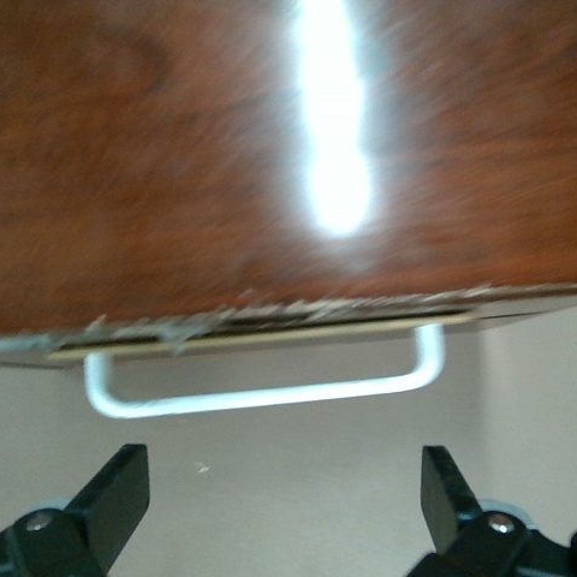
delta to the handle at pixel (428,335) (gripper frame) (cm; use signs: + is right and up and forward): 6.6, 3.6, 6.8
